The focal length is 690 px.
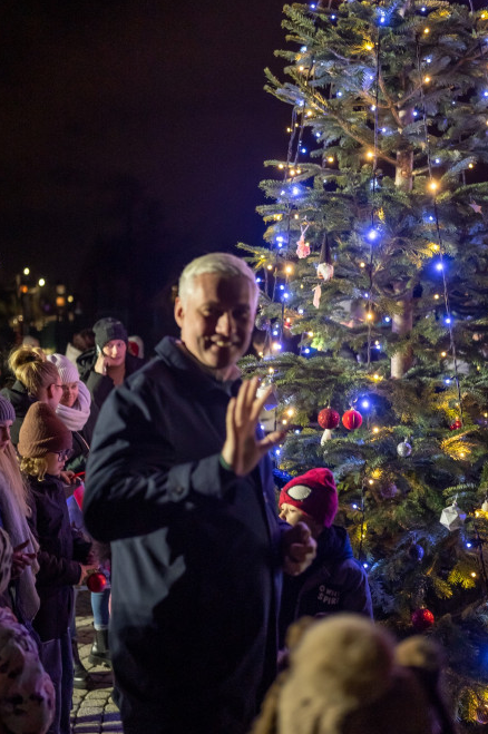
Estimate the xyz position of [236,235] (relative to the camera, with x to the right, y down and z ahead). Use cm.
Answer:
(-21, -373, 1940)

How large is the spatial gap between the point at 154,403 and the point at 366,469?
3.32 m

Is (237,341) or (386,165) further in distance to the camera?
(386,165)

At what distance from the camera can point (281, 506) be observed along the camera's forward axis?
11.3 feet

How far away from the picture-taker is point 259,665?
2081mm

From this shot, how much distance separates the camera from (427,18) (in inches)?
215

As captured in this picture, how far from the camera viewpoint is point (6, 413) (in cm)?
382

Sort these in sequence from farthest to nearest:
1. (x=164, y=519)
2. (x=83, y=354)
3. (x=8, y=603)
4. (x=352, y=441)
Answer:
(x=83, y=354) → (x=352, y=441) → (x=8, y=603) → (x=164, y=519)

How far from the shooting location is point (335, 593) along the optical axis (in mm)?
3422

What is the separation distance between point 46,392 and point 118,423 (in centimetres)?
333

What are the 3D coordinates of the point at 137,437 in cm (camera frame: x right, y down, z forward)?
(-31, 21, 201)

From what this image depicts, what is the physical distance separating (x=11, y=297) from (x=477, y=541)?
2325 centimetres

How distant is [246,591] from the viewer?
2.01m

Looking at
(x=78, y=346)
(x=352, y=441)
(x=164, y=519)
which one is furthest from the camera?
(x=78, y=346)

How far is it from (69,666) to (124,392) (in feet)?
9.45

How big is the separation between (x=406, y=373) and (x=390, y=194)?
1.44m

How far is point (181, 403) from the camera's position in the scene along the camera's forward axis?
81.7 inches

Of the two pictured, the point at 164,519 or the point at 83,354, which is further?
the point at 83,354

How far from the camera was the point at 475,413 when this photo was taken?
5.56 metres

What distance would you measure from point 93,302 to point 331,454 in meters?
17.5

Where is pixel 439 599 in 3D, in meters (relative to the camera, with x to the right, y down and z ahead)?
(1.56, 1.86, 5.52)

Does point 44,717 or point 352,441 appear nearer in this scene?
point 44,717

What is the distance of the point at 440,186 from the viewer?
5642mm
